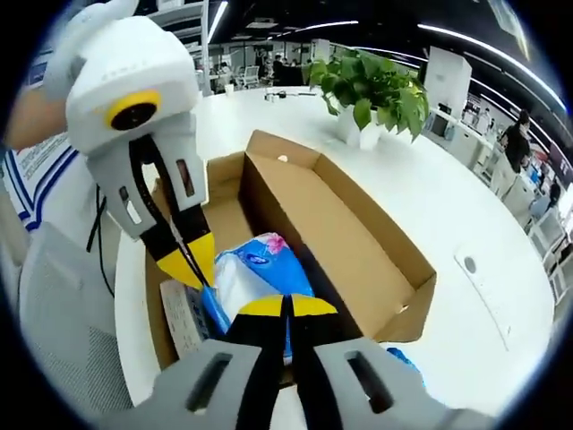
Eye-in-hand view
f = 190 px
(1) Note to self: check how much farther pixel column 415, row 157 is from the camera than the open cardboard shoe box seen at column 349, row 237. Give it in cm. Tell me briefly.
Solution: About 29.4 centimeters further away.
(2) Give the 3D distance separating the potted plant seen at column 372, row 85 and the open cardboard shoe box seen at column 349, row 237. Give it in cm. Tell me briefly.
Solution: Roughly 37.7 centimeters.
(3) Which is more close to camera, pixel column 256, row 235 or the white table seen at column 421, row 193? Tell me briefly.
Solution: I'd say pixel column 256, row 235.
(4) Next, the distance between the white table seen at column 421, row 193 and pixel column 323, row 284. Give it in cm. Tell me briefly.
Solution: My estimate is 38.7 centimeters.
